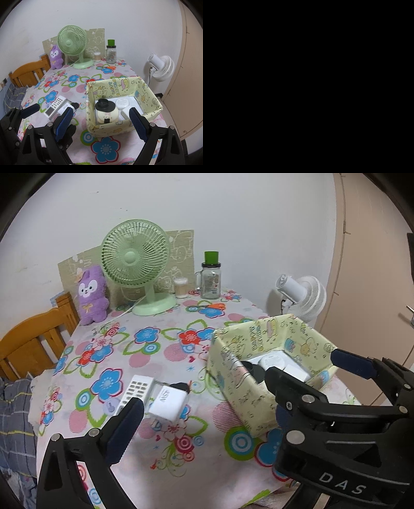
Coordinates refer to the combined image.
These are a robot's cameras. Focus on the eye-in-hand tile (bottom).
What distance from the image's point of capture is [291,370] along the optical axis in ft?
0.872

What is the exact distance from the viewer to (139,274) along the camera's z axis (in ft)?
1.255

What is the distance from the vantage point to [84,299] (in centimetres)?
42.6

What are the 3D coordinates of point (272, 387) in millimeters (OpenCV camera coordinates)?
(44, 24, 105)

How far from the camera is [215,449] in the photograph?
20.0 cm

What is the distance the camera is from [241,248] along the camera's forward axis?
2.036 ft

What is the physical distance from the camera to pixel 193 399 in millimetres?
267

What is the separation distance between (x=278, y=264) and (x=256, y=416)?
0.868m

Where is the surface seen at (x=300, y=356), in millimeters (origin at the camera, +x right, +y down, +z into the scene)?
(196, 7, 301)

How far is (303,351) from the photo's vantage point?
0.291 metres

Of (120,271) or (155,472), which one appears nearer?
(155,472)

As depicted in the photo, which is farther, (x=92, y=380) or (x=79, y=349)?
(x=79, y=349)

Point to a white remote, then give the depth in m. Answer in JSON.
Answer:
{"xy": [135, 393], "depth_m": 0.250}

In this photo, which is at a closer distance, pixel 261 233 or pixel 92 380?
pixel 92 380

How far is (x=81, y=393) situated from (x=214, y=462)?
11.96 inches

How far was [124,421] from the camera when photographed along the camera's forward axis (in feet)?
0.265

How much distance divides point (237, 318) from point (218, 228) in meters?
0.436

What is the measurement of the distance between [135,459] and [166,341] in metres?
0.283
